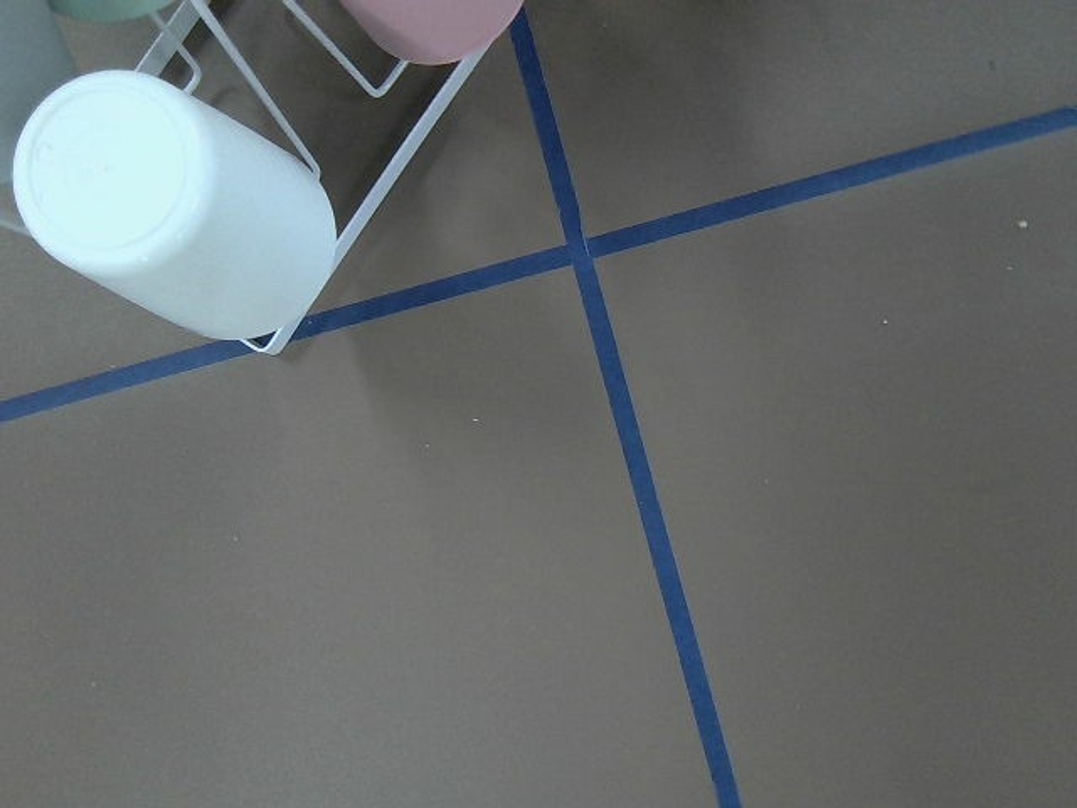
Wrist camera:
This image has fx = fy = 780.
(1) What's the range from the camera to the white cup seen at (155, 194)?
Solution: That's 21.1 cm.
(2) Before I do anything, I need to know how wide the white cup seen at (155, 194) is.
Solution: 6.1 cm, roughly.
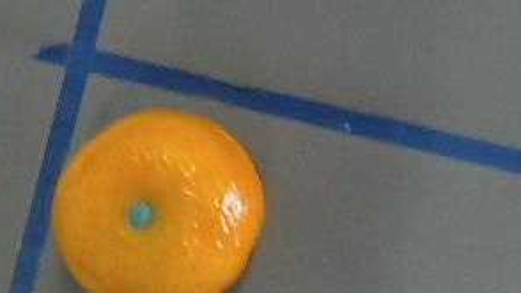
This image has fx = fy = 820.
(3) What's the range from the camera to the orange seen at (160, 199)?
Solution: That's 27.9 cm.
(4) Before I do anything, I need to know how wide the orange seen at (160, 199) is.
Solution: 7.3 cm, roughly.
